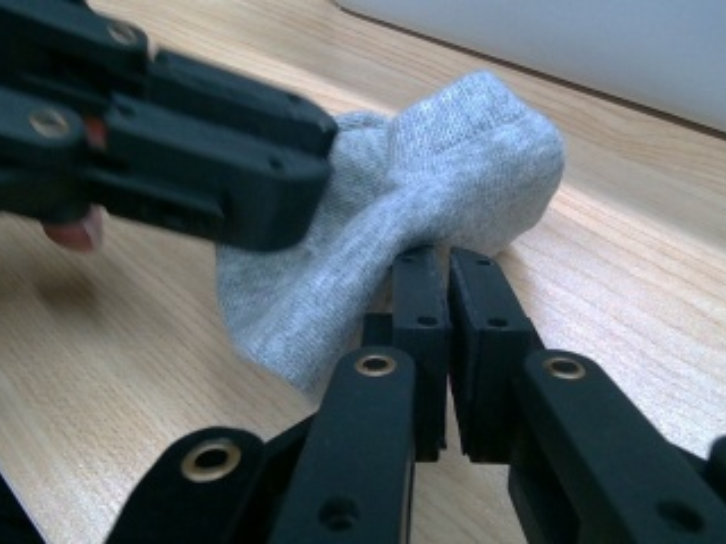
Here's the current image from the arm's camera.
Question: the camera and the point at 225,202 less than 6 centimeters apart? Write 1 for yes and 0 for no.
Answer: 0

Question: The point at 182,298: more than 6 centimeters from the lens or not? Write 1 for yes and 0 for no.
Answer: 1

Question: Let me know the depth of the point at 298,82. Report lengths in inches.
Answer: 8.2 inches

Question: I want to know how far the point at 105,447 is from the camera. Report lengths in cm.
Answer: 12.9 centimeters

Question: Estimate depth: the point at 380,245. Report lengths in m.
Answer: 0.085 meters

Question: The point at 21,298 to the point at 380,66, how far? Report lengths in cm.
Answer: 15.4 centimeters

